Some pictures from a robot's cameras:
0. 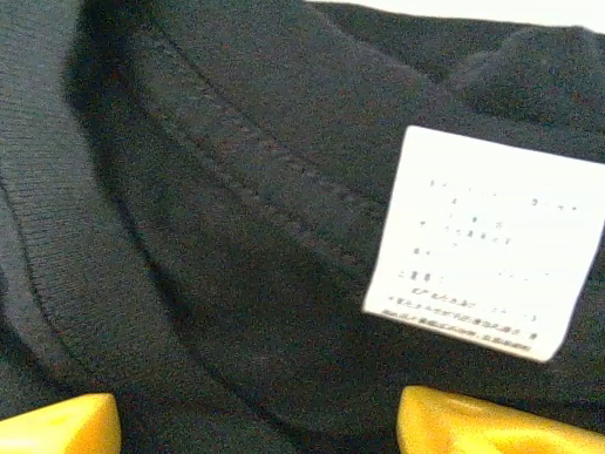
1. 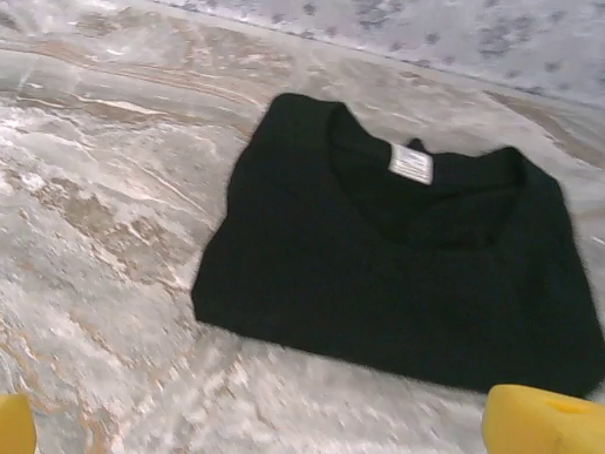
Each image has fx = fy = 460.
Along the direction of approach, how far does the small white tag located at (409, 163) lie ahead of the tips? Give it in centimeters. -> 23.7 centimeters.
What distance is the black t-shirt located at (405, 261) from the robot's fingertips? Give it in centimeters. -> 21.4 centimeters.
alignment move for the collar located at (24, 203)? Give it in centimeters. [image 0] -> Left by 4.3 centimeters; up by 4.2 centimeters.
